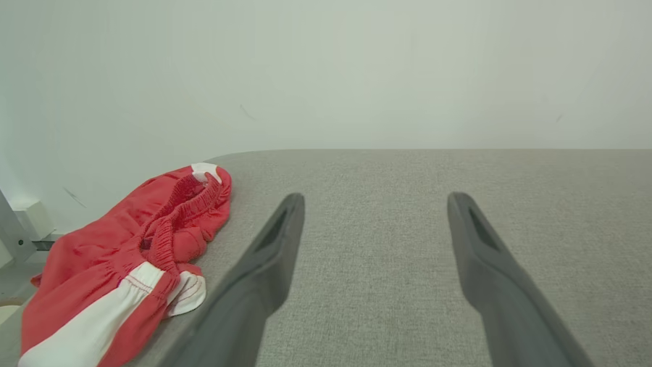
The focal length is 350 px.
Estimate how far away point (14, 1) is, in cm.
59.6
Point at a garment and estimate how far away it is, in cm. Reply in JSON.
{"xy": [121, 279], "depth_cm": 22.9}
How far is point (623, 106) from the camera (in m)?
0.618
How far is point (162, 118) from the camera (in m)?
0.682
